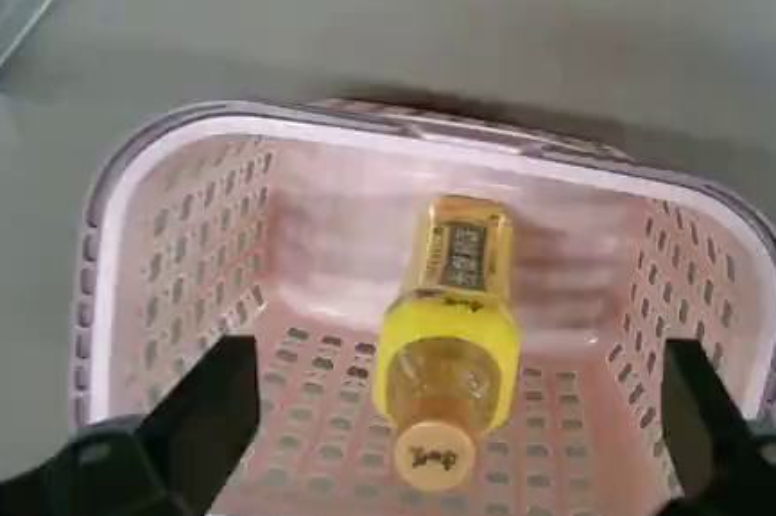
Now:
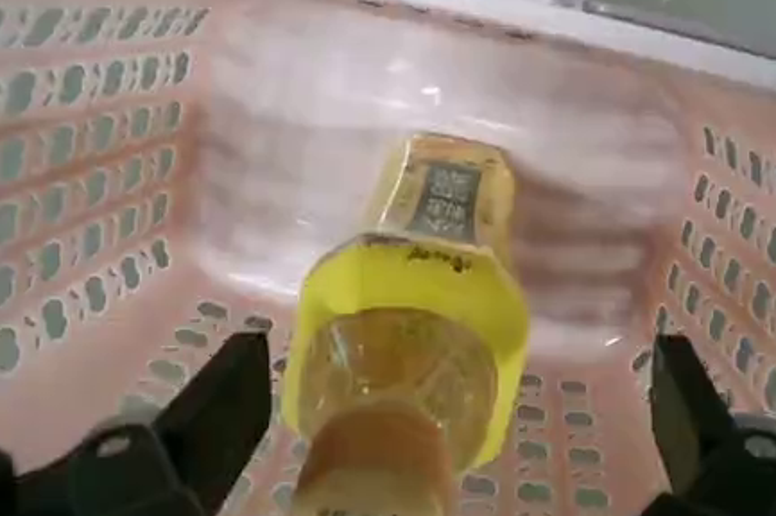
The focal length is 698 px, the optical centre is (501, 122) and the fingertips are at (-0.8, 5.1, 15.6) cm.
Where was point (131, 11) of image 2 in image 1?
[242, 139]
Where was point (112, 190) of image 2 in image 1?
[230, 256]
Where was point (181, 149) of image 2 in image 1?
[268, 218]
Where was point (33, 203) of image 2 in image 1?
[191, 274]
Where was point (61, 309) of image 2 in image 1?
[206, 341]
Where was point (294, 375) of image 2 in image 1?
[380, 380]
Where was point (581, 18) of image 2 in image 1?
[538, 163]
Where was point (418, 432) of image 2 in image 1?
[456, 411]
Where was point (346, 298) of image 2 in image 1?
[408, 332]
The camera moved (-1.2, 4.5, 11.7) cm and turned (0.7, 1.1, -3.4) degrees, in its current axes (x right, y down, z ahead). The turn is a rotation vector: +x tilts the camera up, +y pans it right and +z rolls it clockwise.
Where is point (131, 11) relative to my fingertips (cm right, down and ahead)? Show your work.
Match in image 1: (242, 139)
Lens distortion: small
With the camera's turn undone = (242, 139) rotated by (-0.7, -1.1, 3.4) degrees = (226, 132)
Parallax in y = 132 - 11 = 121 px
Pixels from centre = 132 - 122 = 10 px
Depth = (focal length * move down - pixels from centre * move ahead) / parallax = (698 * 4.5 - 10 * 11.7) / 121 = (3141 - 117) / 121 = 3024 / 121 = 25.0 cm
Right of the camera = (x - centre x) * depth / focal length = (131 - 501) * 25.0 / 698 = -13.3 cm
Down from the camera = (y - centre y) * depth / focal length = (11 - 122) * 25.0 / 698 = -4.0 cm
From the fingertips = (right, down, depth) - fingertips = (-13.3, -4.0, 25.0) - (-0.8, 5.1, 15.6) = (-12.5, -9.1, 9.4) cm
Would the fingertips close on that exact spot? no
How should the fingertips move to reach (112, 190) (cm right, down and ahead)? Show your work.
Match in image 1: (230, 256)
Lens distortion: small
With the camera's turn undone = (230, 256) rotated by (-0.7, -1.1, 3.4) degrees = (206, 249)
Parallax in x = 206 - 112 = 94 px
Pixels from centre = 206 - 501 = -295 px
Depth = (focal length * move right - pixels from centre * move ahead) / parallax = (698 * (-1.2) - (-295) * 11.7) / 94 = (-837.6 - (-3451.5)) / 94 = 2613.9 / 94 = 27.8 cm
Right of the camera ~ -15.7 cm
Down from the camera ~ 2.7 cm
From the fingertips = (right, down, depth) - fingertips = (-15.7, 2.7, 27.8) - (-0.8, 5.1, 15.6) = (-14.9, -2.4, 12.2) cm
Would the fingertips close on that exact spot? no
